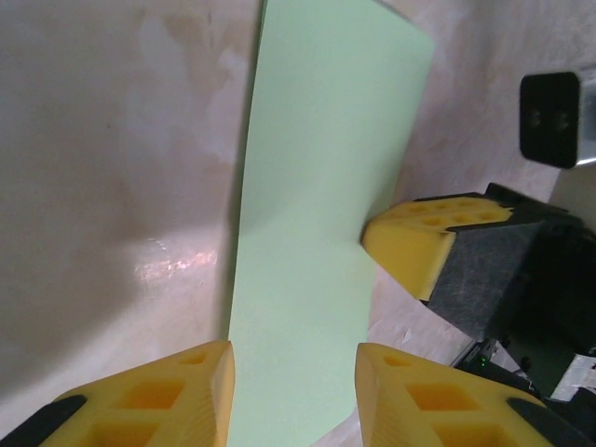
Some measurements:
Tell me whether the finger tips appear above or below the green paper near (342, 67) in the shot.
Below.

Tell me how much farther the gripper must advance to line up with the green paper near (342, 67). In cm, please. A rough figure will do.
About 7 centimeters.

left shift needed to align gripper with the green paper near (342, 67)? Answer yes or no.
no

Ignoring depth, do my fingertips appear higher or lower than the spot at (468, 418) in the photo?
Higher.

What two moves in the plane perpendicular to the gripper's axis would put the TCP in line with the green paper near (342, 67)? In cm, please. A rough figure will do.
2 centimeters to the right, 7 centimeters up.

